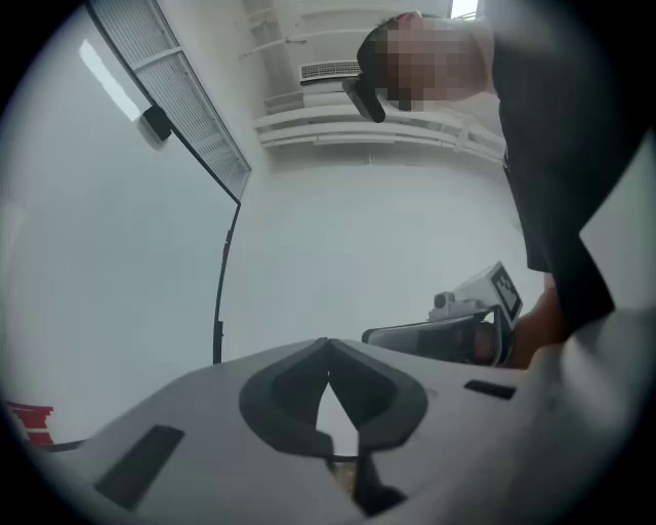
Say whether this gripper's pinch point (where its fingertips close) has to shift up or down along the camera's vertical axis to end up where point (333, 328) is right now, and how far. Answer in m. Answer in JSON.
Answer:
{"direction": "down", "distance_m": 0.412}

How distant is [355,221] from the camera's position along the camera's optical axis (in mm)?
1278

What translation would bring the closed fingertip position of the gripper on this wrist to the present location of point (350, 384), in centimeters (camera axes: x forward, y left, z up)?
(-3.1, -0.5, -2.1)

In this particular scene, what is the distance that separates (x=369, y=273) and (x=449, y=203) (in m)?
1.135

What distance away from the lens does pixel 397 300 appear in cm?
105.0

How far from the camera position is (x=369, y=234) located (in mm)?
1230

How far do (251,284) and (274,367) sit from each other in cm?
128.6

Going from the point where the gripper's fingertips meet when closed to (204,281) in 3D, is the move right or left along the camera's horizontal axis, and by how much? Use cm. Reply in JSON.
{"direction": "left", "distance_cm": 49.2}

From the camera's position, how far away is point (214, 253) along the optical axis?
1.868ft

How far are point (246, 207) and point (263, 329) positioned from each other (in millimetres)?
1028

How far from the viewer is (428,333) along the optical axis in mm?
106

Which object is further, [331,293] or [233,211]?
[331,293]

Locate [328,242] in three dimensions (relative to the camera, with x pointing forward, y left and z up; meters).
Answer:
(1.243, -0.003, 0.160)

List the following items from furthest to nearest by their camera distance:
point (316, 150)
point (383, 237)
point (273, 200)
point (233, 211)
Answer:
point (316, 150) > point (273, 200) > point (383, 237) > point (233, 211)

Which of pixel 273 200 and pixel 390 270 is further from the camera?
pixel 273 200

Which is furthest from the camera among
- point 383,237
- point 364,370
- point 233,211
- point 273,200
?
point 273,200

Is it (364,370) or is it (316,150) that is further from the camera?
(316,150)

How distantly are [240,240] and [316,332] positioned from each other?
93.7cm

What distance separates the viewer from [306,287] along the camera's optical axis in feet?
3.745

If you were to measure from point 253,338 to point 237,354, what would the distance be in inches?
7.90

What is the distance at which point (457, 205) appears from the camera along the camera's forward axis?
4.102ft

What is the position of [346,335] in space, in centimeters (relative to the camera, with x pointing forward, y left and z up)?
(100.8, -13.1, -51.1)

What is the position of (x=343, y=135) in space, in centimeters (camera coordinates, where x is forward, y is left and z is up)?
(126.1, -15.4, 123.7)

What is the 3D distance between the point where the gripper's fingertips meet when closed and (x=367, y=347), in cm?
2.5

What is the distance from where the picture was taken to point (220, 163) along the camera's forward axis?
0.895 metres

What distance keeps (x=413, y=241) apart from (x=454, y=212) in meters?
0.619

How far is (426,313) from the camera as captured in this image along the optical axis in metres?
1.002
